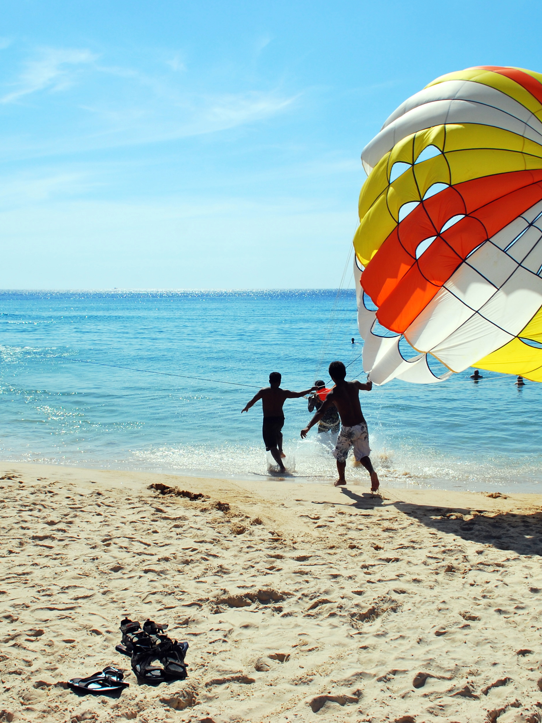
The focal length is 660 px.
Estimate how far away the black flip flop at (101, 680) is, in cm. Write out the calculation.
Endpoints: (72, 689), (123, 671)
Physical span ≈ 27.1 cm
Span in pixels = √((123 - 72)² + (689 - 671)²) = 54 px
Distance from the camera = focal length · physical span / span in pixels = 660 · 27.1 / 54 = 331.2 cm
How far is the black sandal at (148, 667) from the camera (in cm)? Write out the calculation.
Endpoints: (131, 667), (163, 667)
Physical span ≈ 16.9 cm
Span in pixels = 163 - 131 = 32 px
Distance from the camera = focal length · physical span / span in pixels = 660 · 16.9 / 32 = 348.6 cm
